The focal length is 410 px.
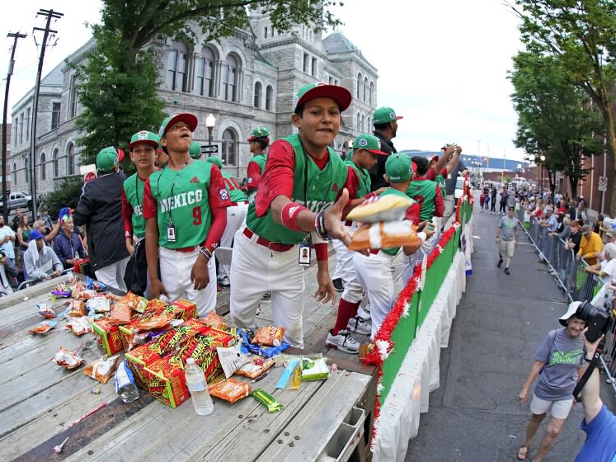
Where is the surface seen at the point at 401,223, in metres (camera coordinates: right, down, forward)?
(0.38, -0.03, 1.67)

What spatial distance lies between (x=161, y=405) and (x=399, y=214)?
1.70m

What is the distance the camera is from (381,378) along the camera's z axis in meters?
3.04

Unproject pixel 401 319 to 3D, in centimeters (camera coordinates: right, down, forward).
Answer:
(89, 85, 396)

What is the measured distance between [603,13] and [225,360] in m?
17.1

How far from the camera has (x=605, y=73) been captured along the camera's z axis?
16.8 m

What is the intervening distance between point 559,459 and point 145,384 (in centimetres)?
514

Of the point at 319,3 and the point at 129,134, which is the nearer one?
the point at 129,134

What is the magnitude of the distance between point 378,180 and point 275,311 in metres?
2.92

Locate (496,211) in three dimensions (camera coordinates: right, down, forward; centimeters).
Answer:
(1714, -176, 3758)

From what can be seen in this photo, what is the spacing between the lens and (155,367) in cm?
237

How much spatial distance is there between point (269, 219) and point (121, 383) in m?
1.39

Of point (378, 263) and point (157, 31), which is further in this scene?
point (157, 31)

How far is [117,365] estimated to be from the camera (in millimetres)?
2687

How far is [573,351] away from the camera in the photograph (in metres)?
4.90

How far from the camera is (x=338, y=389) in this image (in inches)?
95.9

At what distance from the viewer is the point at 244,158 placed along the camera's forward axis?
35.3 m

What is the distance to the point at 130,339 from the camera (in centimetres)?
276

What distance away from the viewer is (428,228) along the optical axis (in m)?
4.49

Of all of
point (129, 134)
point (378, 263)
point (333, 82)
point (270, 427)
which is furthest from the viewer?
point (333, 82)

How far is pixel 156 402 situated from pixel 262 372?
0.62 meters

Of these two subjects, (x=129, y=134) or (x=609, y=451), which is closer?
(x=609, y=451)

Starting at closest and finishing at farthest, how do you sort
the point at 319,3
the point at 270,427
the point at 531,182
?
the point at 270,427
the point at 319,3
the point at 531,182
